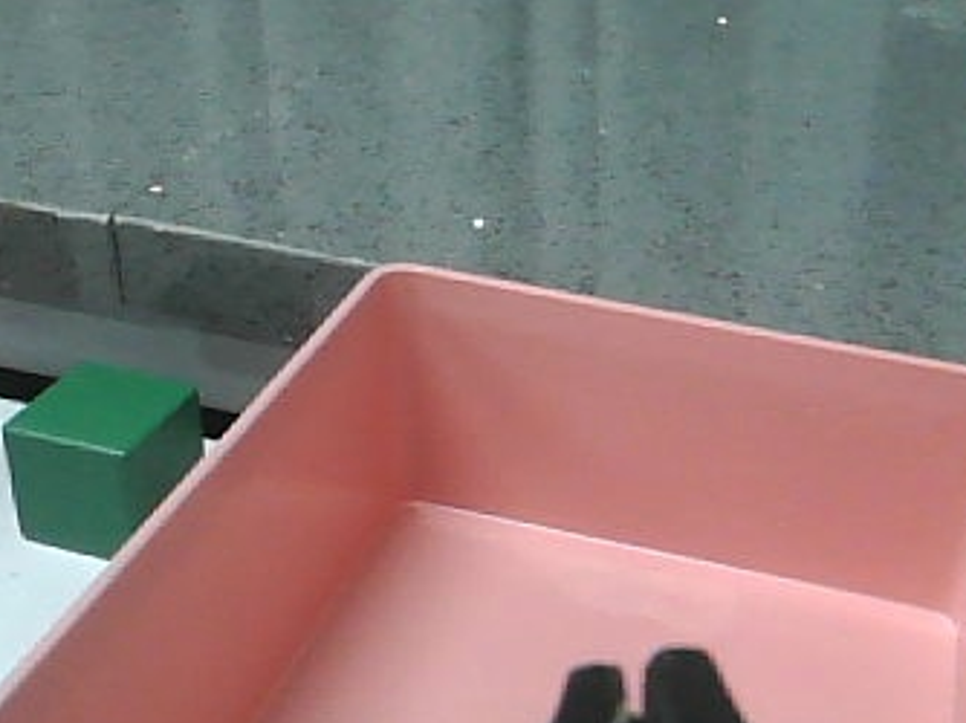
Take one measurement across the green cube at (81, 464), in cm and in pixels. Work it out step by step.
Physical size ≈ 7.3 cm
Edges: (21, 530), (161, 377)
Apparent size = √((161 - 21)² + (530 - 377)²) = 207 px
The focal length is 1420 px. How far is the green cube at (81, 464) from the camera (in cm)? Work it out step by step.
Depth = focal length × physical size / apparent size = 1420 × 7.3 / 207 = 50.1 cm
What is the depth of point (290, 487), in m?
0.45
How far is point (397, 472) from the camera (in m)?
0.54
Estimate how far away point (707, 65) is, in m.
0.76
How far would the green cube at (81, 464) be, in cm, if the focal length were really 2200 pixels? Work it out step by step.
Depth = focal length × physical size / apparent size = 2200 × 7.3 / 207 = 77.6 cm
